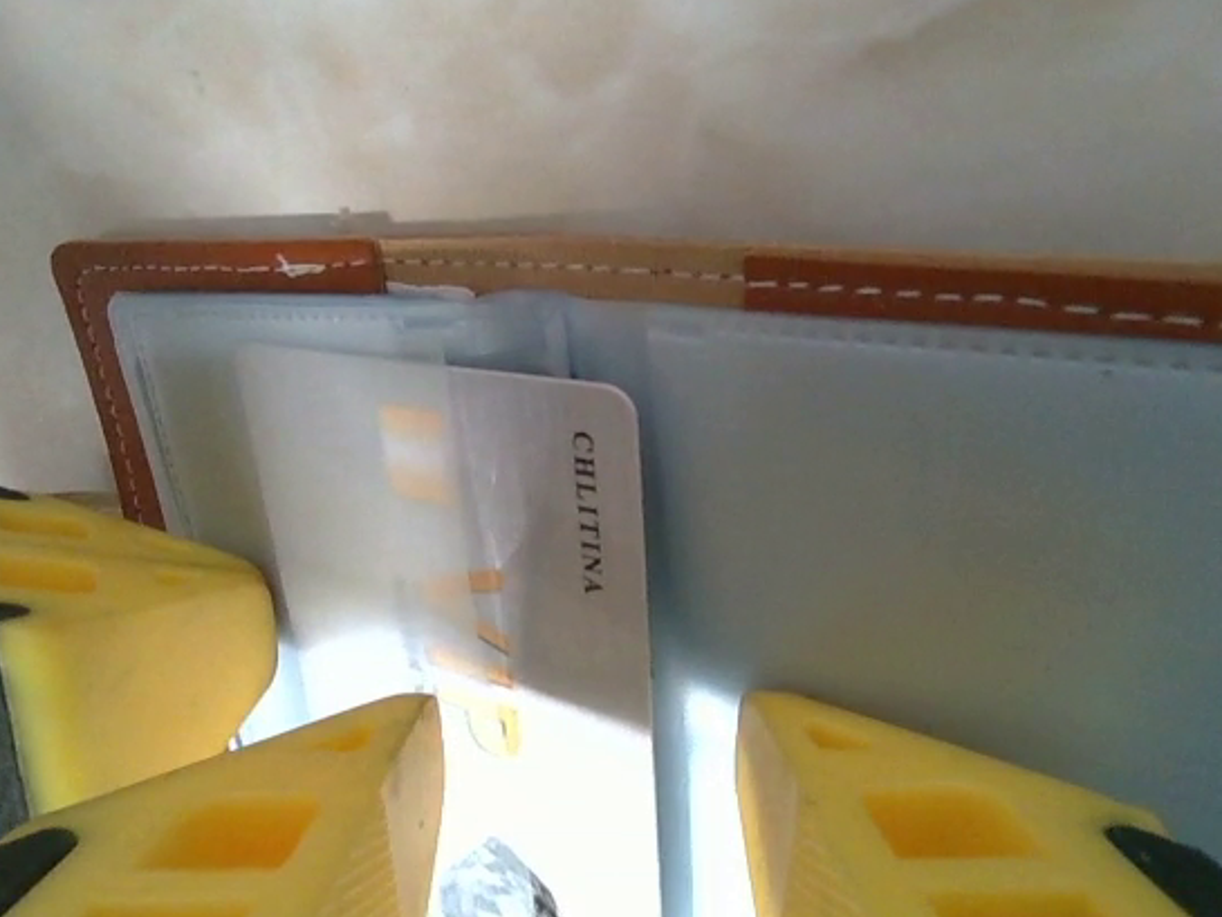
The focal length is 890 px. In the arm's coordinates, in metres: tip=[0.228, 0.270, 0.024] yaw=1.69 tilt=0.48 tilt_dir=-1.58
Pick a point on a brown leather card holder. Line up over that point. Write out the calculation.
Brown leather card holder: at (1034, 290)
Going straight down, the gripper lands at: (611, 707)
Error right in the picture ≈ 0.034 m
Error up in the picture ≈ 0.050 m
Picture right, in the arm's axes = (cos(yaw), sin(yaw)) = (cos(1.69), sin(1.69)) = (-0.119, 0.993)
Picture up, in the arm's axes = (-sin(yaw), cos(yaw)) = (-0.993, -0.119)
Move = error right × picture right + error up × picture up = 0.034 × (-0.119, 0.993) + 0.050 × (-0.993, -0.119) = (-0.054, 0.028) m
Target = tip + move = (0.228, 0.270) + (-0.054, 0.028) = (0.174, 0.298) m
Length of the move = √((-0.054)² + 0.028²) = 0.061 m
Lined up to begin with (within 0.02 m)? 0.061 ≥ 0.02, so no
